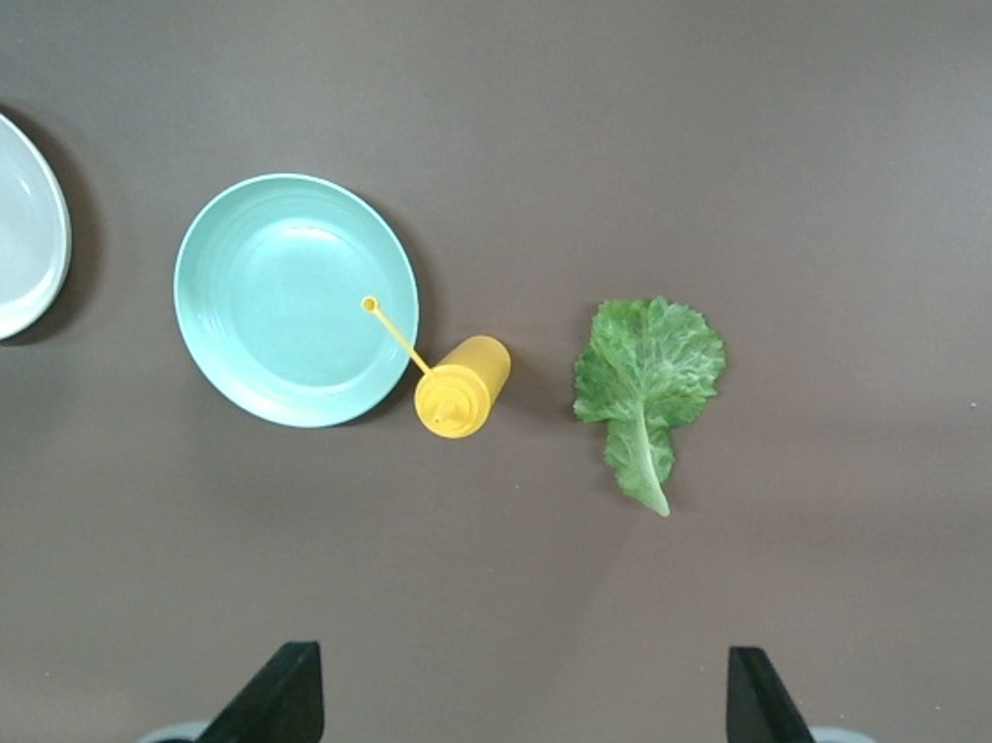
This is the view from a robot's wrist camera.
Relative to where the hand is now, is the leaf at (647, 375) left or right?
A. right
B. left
A

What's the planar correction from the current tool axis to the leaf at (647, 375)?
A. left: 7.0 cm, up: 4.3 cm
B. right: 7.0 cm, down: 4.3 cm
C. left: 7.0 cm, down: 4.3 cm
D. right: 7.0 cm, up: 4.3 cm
D

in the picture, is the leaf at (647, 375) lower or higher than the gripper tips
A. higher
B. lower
A

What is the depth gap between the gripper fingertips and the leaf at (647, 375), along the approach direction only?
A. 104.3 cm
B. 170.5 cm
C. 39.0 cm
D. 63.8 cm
C

